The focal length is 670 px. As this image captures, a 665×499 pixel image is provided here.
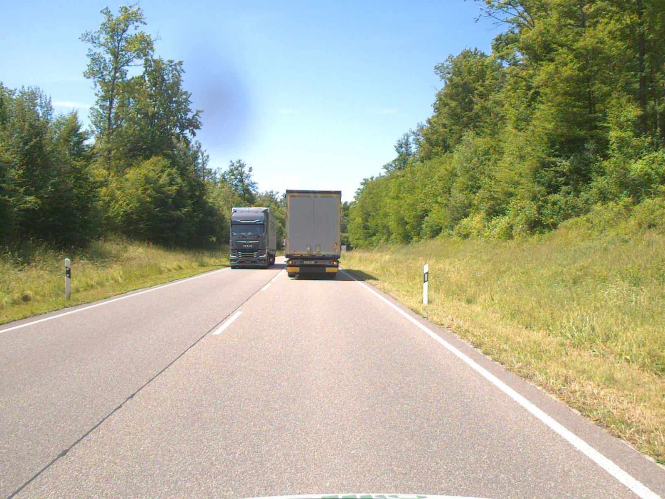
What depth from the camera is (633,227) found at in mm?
21600

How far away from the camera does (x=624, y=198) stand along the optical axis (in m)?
23.9

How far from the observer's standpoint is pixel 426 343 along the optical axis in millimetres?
10902

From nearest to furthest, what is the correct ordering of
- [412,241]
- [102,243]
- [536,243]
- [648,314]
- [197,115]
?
[648,314] → [536,243] → [102,243] → [412,241] → [197,115]

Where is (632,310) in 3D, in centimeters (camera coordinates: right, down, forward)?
(548, 105, 1222)

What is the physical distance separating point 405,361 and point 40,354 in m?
5.17

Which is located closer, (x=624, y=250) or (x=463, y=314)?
(x=463, y=314)

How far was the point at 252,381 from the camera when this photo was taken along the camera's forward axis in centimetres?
765

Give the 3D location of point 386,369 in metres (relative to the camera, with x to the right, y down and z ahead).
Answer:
(0.68, 1.43, 8.37)

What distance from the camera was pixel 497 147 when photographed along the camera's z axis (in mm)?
47457

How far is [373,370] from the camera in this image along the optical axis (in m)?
8.45

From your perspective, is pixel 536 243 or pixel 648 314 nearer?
pixel 648 314

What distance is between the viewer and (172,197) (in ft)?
194

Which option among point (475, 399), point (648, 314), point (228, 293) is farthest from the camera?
point (228, 293)

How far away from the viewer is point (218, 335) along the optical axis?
1157 cm

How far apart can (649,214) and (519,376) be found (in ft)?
49.9

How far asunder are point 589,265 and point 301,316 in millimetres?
8546

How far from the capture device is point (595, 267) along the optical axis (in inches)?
686

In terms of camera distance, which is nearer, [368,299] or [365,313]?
[365,313]

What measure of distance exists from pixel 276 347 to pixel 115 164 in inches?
1642

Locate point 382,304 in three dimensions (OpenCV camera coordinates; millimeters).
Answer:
(1362, 1431, 18475)

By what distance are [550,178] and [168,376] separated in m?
26.2

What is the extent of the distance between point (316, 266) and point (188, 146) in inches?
1778
